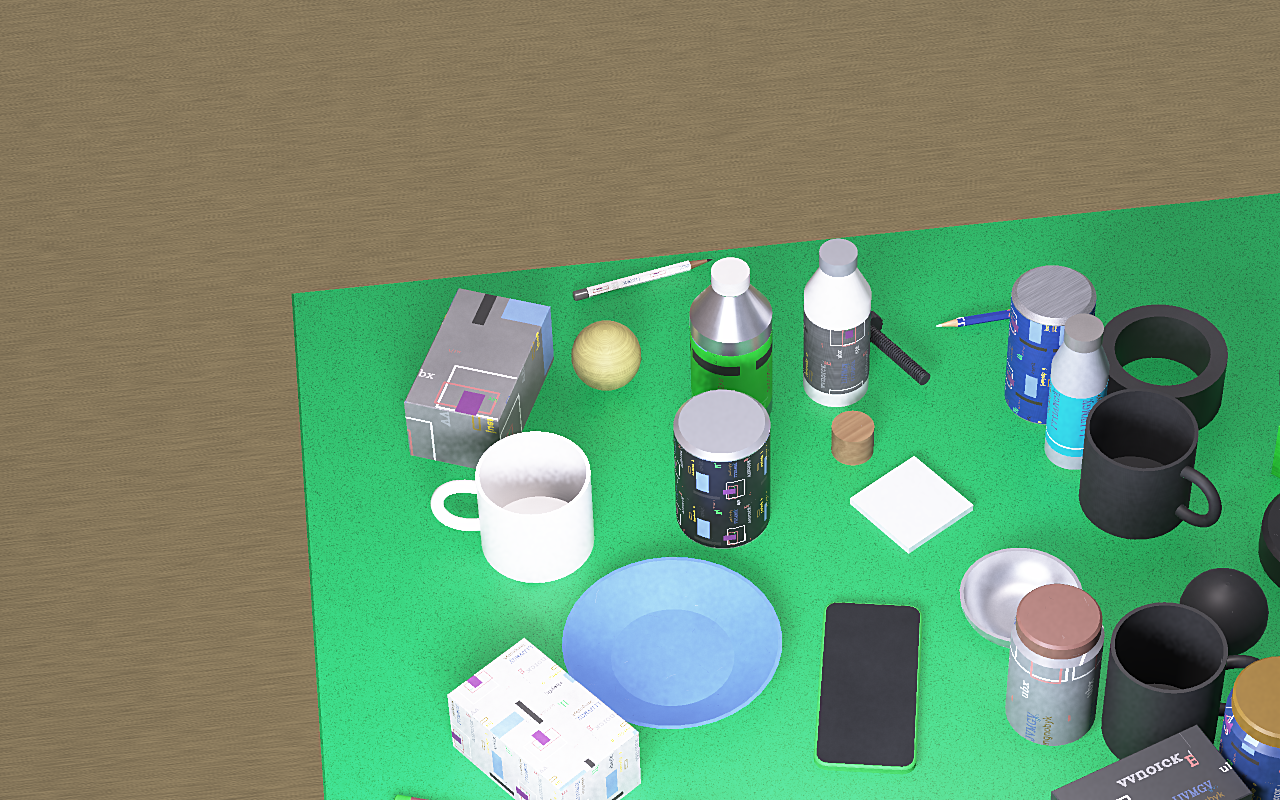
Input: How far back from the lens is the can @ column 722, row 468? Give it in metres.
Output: ~2.58 meters.
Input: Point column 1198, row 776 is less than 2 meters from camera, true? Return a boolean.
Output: False
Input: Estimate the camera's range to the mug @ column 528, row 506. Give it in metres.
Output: ~2.69 meters.
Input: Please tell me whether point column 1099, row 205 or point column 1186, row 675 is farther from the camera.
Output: Point column 1099, row 205.
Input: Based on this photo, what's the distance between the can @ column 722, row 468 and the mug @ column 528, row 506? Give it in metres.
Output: ~0.19 meters.
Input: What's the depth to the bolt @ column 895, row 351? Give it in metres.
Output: ~2.77 meters.
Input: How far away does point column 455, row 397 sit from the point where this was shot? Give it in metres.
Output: ~2.69 meters.
